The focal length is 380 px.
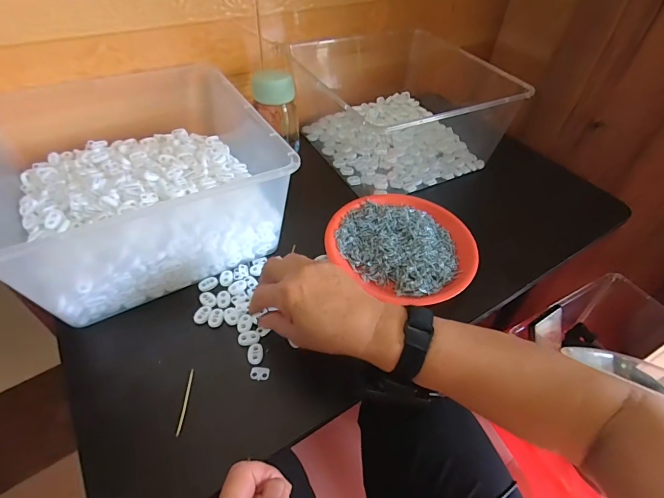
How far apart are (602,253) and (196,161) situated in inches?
30.74

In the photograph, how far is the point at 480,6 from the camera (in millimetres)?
810

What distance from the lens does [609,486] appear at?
10.69 inches

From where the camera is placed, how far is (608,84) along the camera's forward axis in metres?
0.604

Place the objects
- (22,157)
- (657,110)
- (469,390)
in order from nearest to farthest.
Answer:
1. (469,390)
2. (22,157)
3. (657,110)

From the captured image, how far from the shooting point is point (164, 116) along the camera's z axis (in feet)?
1.966

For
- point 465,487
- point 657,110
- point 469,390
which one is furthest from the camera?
point 657,110

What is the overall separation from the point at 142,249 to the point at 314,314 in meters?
0.202

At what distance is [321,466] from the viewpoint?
2.809ft

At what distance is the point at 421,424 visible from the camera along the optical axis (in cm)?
48.8

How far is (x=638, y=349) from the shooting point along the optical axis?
0.692 m

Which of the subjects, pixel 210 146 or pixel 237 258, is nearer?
pixel 237 258

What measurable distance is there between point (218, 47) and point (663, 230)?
80.1 cm

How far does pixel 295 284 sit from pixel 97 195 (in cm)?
27.6

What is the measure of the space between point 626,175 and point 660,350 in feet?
1.077

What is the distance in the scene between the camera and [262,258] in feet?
1.637

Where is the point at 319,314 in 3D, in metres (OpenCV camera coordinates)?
(-0.011, 0.057, 0.330)

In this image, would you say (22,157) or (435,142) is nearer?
(22,157)

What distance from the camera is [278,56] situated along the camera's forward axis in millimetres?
637

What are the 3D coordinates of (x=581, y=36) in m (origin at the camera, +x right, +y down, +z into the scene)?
(0.412, -0.349, 0.605)

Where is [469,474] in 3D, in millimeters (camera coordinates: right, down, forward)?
(169, 277, 457)

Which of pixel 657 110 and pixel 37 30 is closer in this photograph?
pixel 37 30

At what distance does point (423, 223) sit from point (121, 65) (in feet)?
1.510
